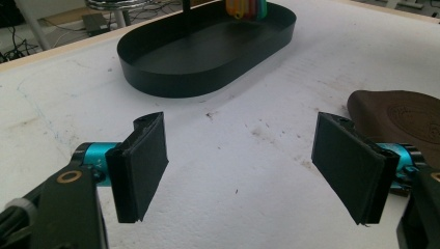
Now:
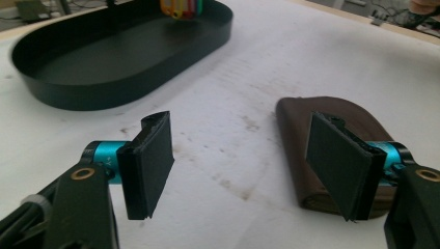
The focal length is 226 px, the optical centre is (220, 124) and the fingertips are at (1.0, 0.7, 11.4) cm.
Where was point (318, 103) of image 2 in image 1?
[393, 96]
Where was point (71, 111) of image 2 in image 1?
[162, 97]
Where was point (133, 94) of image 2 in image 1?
[212, 85]
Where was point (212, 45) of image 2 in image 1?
[275, 45]
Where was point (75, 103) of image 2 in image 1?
[166, 90]
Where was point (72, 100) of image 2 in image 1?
[164, 87]
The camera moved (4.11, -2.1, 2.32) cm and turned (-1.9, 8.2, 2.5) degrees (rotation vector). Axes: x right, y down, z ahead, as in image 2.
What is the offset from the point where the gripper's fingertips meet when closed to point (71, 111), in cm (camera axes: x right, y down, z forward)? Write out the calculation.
Same point in image 1: (162, 97)
Lens distortion: small
Without the rotation = (162, 97) rotated by (1.9, -8.2, -2.5) degrees = (124, 91)
Parallax in x = 124 - 71 = 53 px
Pixels from centre = 124 - 220 = -96 px
Depth = (focal length * move right - pixels from centre * move ahead) / parallax = (226 * 4.11 - (-96) * 2.32) / 53 = (928.86 - (-222.72)) / 53 = 1151.58 / 53 = 21.7 cm
Right of the camera ~ -14.5 cm
Down from the camera ~ -1.3 cm
Offset = (right, down, depth) - fingertips = (-14.5, -1.3, 21.7) - (1.0, 0.7, 11.4) = (-15.5, -2.0, 10.3) cm
Would closing now pinch that exact spot? no
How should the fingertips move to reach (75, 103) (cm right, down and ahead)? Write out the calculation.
Same point in image 1: (166, 90)
Lens distortion: small
Without the rotation = (166, 90) rotated by (1.9, -8.2, -2.5) degrees = (128, 84)
Parallax in x = 128 - 75 = 53 px
Pixels from centre = 128 - 220 = -92 px
Depth = (focal length * move right - pixels from centre * move ahead) / parallax = (226 * 4.11 - (-92) * 2.32) / 53 = (928.86 - (-213.44)) / 53 = 1142.3 / 53 = 21.6 cm
Right of the camera = (x - centre x) * depth / focal length = (75 - 220) * 21.6 / 226 = -13.9 cm
Down from the camera = (y - centre y) * depth / focal length = (103 - 124) * 21.6 / 226 = -2.0 cm
Offset = (right, down, depth) - fingertips = (-13.9, -2.0, 21.6) - (1.0, 0.7, 11.4) = (-14.9, -2.7, 10.2) cm
Would closing now pinch that exact spot? no
